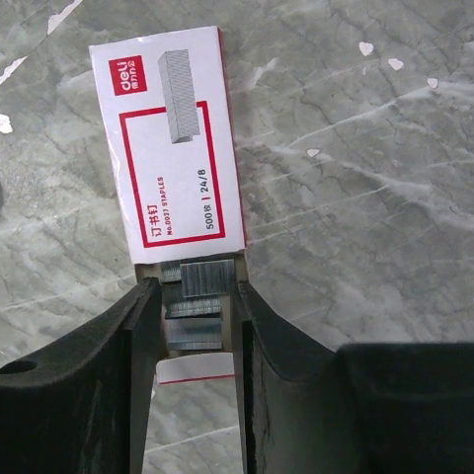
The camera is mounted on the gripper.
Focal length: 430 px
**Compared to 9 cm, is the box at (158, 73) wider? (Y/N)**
N.

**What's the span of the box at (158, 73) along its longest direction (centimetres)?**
6.9 cm.

